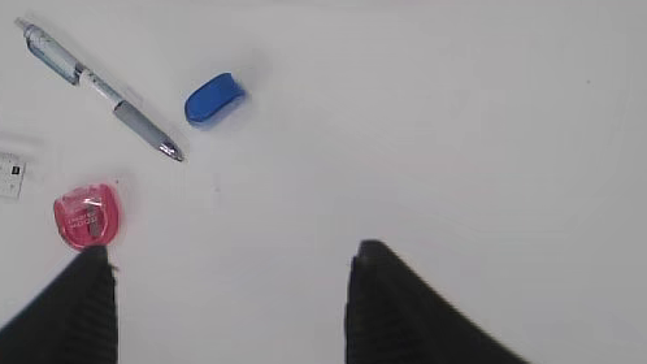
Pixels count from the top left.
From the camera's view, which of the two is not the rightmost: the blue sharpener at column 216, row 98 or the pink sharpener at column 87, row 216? the pink sharpener
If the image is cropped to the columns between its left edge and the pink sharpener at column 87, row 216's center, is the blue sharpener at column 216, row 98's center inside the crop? no
